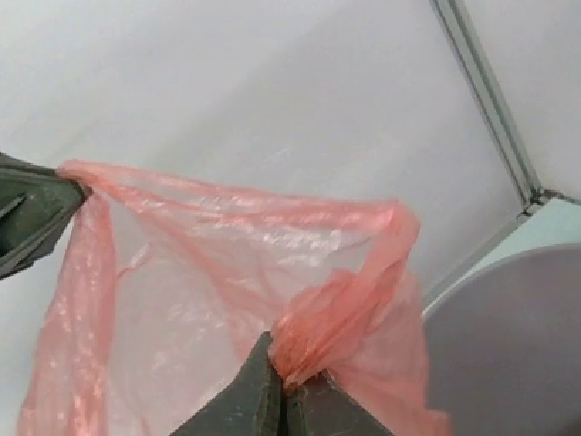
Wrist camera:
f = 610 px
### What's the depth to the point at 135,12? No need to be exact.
around 747mm

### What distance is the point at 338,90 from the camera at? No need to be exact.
around 882mm

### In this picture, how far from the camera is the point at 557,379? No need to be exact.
around 613mm

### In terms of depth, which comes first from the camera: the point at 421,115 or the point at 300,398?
the point at 300,398

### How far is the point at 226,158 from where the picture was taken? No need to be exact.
around 845mm

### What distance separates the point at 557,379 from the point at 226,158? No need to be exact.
around 493mm

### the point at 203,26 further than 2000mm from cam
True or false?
false

